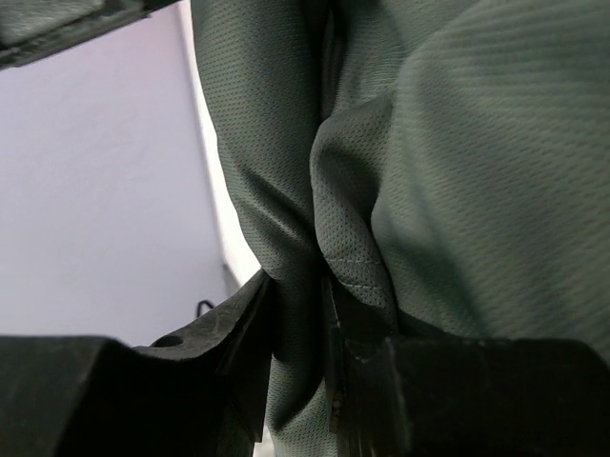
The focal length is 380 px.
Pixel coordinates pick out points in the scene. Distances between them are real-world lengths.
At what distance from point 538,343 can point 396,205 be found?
0.069 metres

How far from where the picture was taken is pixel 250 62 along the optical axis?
107 mm

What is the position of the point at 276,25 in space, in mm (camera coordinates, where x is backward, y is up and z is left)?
(-106, 57, 10)

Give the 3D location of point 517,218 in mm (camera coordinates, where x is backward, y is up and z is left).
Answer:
(-74, 2, -41)

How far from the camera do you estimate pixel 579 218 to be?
6.6 cm

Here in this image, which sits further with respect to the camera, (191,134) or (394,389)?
(191,134)

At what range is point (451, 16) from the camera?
0.280 ft

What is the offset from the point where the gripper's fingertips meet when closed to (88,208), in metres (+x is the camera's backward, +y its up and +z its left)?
(-0.426, 0.046, 0.342)

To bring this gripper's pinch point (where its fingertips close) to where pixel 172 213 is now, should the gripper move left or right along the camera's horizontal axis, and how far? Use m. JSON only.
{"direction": "left", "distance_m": 0.227}

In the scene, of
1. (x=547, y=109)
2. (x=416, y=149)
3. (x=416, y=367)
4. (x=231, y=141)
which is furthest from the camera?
(x=231, y=141)

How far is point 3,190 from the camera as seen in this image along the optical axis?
1.749ft

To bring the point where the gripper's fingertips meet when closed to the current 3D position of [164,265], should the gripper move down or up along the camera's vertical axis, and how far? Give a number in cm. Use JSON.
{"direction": "down", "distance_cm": 4.7}

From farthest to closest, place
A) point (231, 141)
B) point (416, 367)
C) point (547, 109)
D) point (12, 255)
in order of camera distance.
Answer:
point (12, 255) > point (231, 141) > point (547, 109) > point (416, 367)

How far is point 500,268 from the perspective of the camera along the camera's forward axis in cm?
7.8

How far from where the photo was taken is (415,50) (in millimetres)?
89

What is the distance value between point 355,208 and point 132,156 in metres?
0.567

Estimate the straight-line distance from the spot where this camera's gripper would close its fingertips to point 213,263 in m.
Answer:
0.541

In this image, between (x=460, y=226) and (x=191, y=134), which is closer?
(x=460, y=226)

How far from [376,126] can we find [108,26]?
0.267ft

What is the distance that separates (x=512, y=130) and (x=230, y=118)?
78mm

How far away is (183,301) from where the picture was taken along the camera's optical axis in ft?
2.137

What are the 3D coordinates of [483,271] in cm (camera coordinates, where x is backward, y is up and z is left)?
(-8.1, -1.0, -3.7)

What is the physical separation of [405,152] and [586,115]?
39mm

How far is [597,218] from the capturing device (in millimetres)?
65

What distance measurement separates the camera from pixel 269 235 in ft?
0.396

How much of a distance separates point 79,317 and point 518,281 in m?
0.678

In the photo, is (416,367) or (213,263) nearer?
(416,367)
